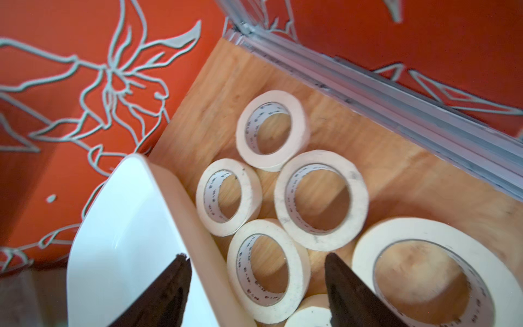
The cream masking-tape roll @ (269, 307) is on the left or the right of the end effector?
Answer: right
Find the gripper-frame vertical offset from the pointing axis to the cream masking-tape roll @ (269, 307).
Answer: 17 cm down
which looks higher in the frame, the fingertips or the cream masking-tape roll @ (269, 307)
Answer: the fingertips
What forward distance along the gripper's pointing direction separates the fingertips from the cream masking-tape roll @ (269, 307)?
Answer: ~7 cm
